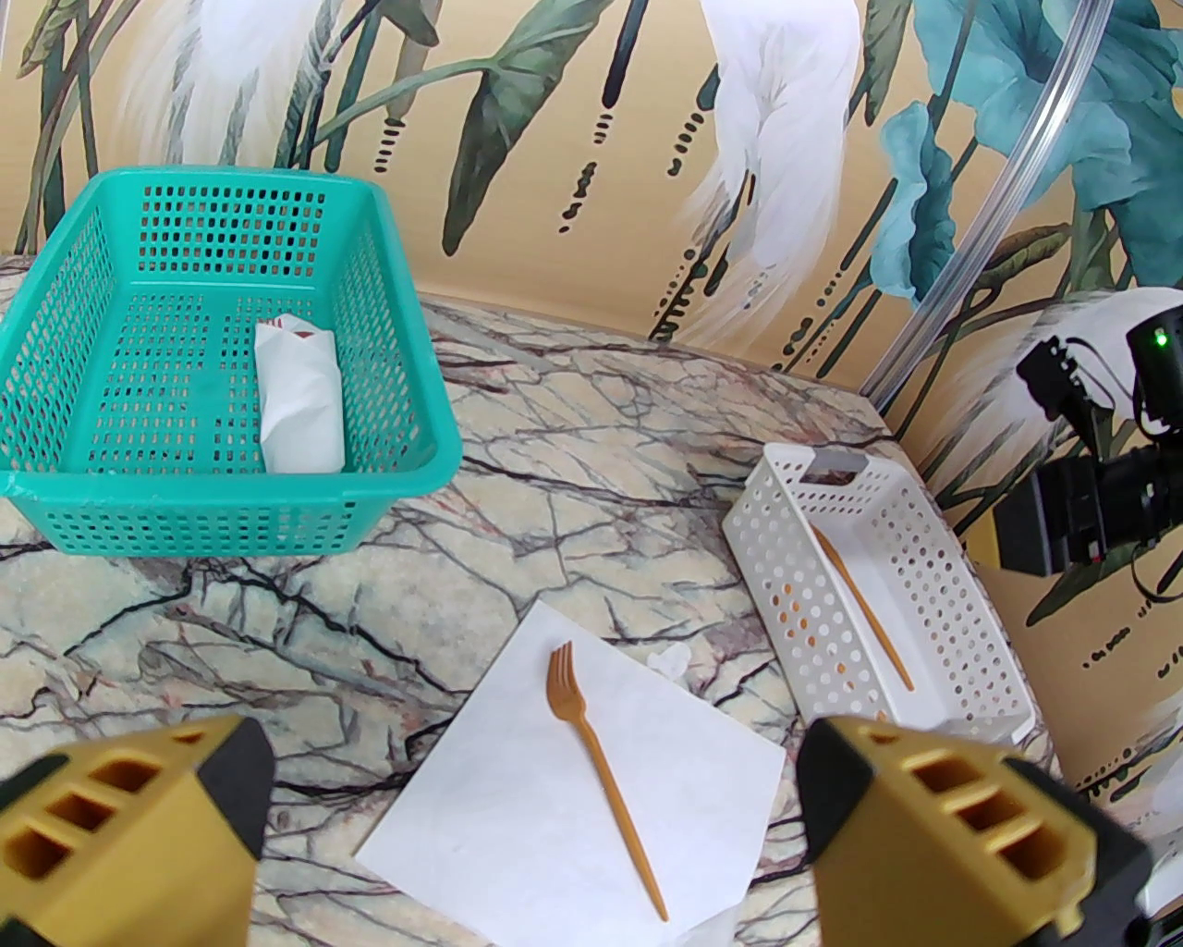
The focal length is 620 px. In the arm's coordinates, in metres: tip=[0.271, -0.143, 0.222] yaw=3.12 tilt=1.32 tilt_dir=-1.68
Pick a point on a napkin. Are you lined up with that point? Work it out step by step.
Napkin: at (503, 833)
Spot straight below the gripper: (364, 876)
Gap right in the image: about 0.066 m
Gap up in the image: about 0.030 m
Image right, in the arm's axes = (cos(yaw), sin(yaw)) = (cos(3.12), sin(3.12)) = (-1.000, 0.022)
Image up, in the arm's axes = (-sin(yaw), cos(yaw)) = (-0.022, -1.000)
Move = gap right * image right + gap up * image up = 0.066 * (-1.000, 0.022) + 0.030 * (-0.022, -1.000) = (-0.067, -0.029) m
Goal = tip + move = (0.271, -0.143) + (-0.067, -0.029) = (0.204, -0.172) m
Length of the move = sqrt((-0.067)^2 + (-0.029)^2) = 0.073 m
Lined up (within 0.02 m)? 0.073 >= 0.02, so no
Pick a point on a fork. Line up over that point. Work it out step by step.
Fork: at (565, 698)
Spot straight below the gripper: (364, 876)
Gap right in the image: about 0.100 m
Gap up in the image: about 0.109 m
Image right, in the arm's axes = (cos(yaw), sin(yaw)) = (cos(3.12), sin(3.12)) = (-1.000, 0.022)
Image up, in the arm's axes = (-sin(yaw), cos(yaw)) = (-0.022, -1.000)
Move = gap right * image right + gap up * image up = 0.100 * (-1.000, 0.022) + 0.109 * (-0.022, -1.000) = (-0.102, -0.107) m
Goal = tip + move = (0.271, -0.143) + (-0.102, -0.107) = (0.169, -0.250) m
Length of the move = sqrt((-0.102)^2 + (-0.107)^2) = 0.148 m
Lined up to begin with (within 0.02 m)? 0.148 >= 0.02, so no
